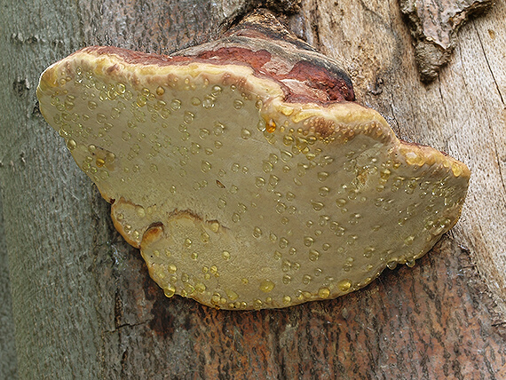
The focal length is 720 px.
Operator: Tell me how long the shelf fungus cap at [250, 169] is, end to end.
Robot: Roughly 0.160 metres.
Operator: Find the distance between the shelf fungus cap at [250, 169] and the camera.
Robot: That's 0.259 metres.
